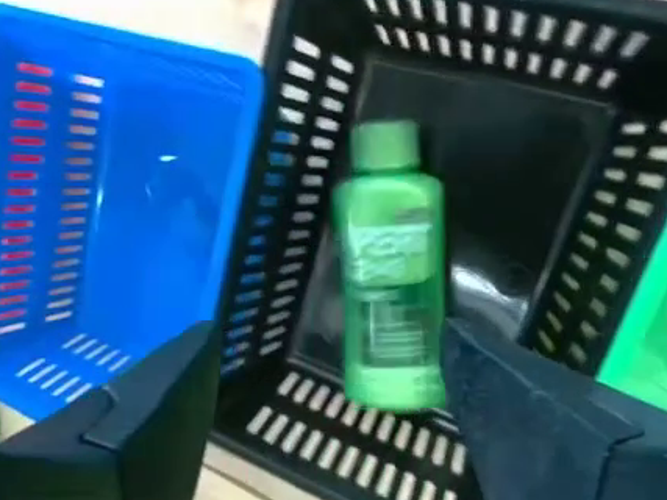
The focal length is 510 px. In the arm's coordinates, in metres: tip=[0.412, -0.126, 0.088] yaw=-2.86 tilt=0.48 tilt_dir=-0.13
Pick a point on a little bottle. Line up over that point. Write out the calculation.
Little bottle: at (389, 264)
Where the gripper would land: (414, 288)
Gap right in the picture ≈ -0.008 m
Gap up in the picture ≈ 0.008 m
Picture right, in the arm's axes = (cos(yaw), sin(yaw)) = (cos(-2.86), sin(-2.86)) = (-0.961, -0.278)
Picture up, in the arm's axes = (-sin(yaw), cos(yaw)) = (0.278, -0.961)
Move = gap right × picture right + gap up × picture up = -0.008 × (-0.961, -0.278) + 0.008 × (0.278, -0.961) = (0.010, -0.005) m
Goal = tip + move = (0.412, -0.126) + (0.010, -0.005) = (0.422, -0.131) m
Length of the move = √(0.010² + (-0.005)²) = 0.011 m
Already lined up (within 0.02 m)? 0.011 < 0.02, so yes
